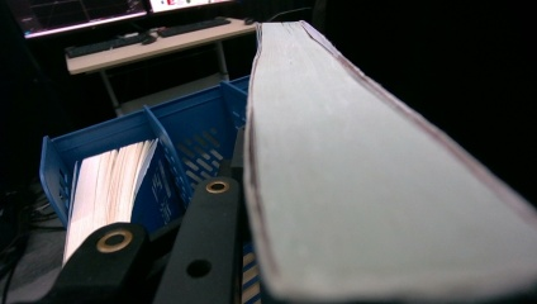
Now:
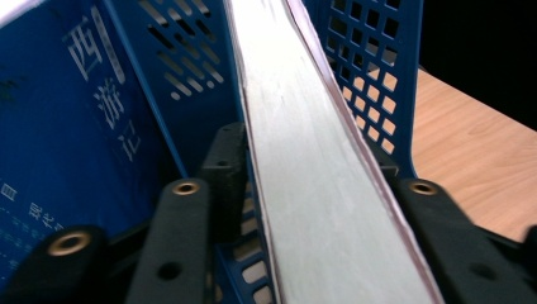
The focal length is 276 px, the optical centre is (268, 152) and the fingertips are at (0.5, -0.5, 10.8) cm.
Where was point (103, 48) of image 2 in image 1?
[163, 181]
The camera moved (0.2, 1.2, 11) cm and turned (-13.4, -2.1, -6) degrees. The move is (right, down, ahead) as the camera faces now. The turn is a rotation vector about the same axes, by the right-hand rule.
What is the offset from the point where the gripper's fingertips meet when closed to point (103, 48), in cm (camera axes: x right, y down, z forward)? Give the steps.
In image 1: (163, 181)
Lens distortion: small
Corrected for the turn = (163, 181) rotated by (13.4, 2.1, 6) degrees = (175, 106)
Parallax in x = 175 - 103 = 72 px
Pixels from centre = 175 - 268 = -93 px
Depth = (focal length × move right - pixels from centre × move ahead) / parallax = (276 × 0.2 - (-93) × 11) / 72 = (55.2 - (-1023)) / 72 = 1078.2 / 72 = 15.0 cm
Right of the camera = (x - centre x) × depth / focal length = (103 - 268) × 15.0 / 276 = -9.0 cm
Down from the camera = (y - centre y) × depth / focal length = (48 - 152) × 15.0 / 276 = -5.7 cm
From the fingertips = (right, down, depth) - fingertips = (-9.0, -5.7, 15.0) - (0.5, -0.5, 10.8) = (-9.5, -5.2, 4.2) cm
If I closed now, would that point be between the fingertips? no
